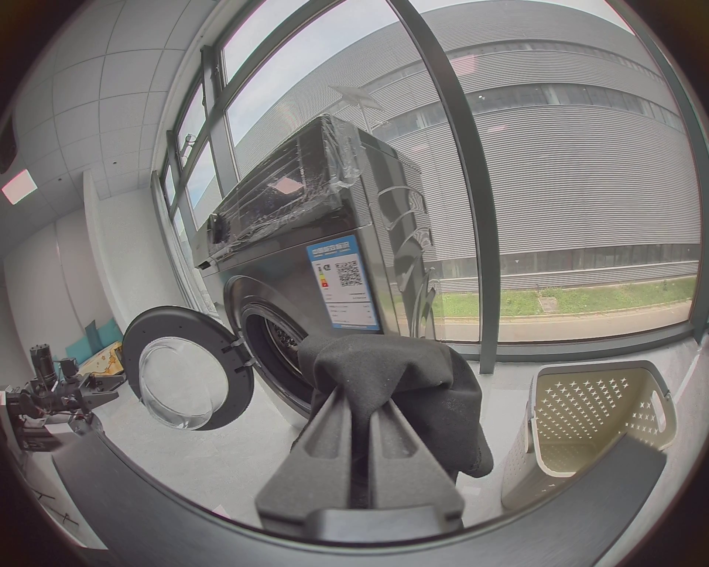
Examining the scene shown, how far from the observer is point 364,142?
0.652 ft

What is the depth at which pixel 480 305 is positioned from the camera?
0.654 meters

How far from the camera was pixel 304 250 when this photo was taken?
8.72 inches

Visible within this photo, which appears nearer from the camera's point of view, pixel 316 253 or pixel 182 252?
pixel 316 253

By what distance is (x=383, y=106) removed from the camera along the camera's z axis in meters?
0.610

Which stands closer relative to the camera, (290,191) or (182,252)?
(290,191)

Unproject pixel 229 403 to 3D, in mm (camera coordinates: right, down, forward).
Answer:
(-411, 394, 495)

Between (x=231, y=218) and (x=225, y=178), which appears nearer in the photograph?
(x=231, y=218)

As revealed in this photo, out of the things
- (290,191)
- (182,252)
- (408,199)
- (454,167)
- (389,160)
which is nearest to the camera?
(290,191)

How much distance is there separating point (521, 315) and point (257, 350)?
0.999m

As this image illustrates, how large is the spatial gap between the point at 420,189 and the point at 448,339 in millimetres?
748

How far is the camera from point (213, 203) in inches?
61.23

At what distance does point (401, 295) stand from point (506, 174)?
0.637 metres

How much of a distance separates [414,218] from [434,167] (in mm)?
455

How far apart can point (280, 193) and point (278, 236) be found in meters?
0.055

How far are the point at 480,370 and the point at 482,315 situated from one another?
283 mm

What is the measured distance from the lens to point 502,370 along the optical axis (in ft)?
2.214

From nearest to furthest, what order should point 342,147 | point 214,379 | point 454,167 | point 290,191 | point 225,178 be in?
point 342,147 < point 290,191 < point 214,379 < point 454,167 < point 225,178

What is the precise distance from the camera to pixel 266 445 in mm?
625

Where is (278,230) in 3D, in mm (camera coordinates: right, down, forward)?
(-95, -65, 225)

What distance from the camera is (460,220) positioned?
64.1 cm

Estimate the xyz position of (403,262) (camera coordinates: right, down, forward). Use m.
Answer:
(0.068, -0.029, 0.266)

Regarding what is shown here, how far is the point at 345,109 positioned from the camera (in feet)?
2.235
